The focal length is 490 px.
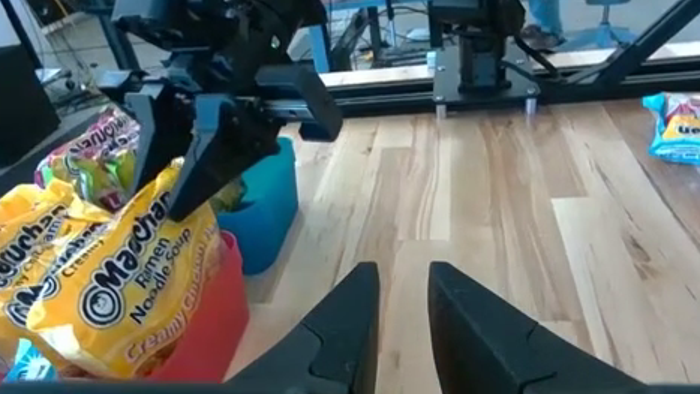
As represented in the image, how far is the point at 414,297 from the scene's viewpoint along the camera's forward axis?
0.352 m

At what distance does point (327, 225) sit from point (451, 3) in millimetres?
286

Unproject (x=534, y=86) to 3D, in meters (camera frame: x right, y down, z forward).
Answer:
(0.221, -0.133, 0.576)

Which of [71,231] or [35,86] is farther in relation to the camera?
[35,86]

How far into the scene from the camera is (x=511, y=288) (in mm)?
343

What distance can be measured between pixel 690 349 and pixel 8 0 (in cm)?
471.3

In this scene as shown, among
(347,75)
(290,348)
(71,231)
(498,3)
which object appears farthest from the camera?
(347,75)

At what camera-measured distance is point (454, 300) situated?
3.31 inches

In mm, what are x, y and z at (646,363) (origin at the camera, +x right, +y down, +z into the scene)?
(174, 97, 275)

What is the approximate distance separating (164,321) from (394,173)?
299mm

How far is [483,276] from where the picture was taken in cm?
35.8

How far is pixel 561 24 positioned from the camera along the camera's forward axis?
9.220 ft

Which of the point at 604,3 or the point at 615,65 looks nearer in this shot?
the point at 615,65

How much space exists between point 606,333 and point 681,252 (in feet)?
0.338

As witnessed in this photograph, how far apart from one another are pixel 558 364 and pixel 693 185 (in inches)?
17.25

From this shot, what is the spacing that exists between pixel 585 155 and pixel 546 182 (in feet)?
0.215

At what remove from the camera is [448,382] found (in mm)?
88

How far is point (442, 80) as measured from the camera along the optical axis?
0.638 metres

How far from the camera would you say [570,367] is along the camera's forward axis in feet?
0.200

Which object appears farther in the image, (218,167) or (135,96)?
(135,96)

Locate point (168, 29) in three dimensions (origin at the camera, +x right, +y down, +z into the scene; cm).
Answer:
(-10.4, -9.7, 28.3)

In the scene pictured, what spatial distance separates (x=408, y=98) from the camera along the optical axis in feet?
2.050

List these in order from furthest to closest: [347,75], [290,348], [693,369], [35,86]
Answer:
[35,86]
[347,75]
[693,369]
[290,348]
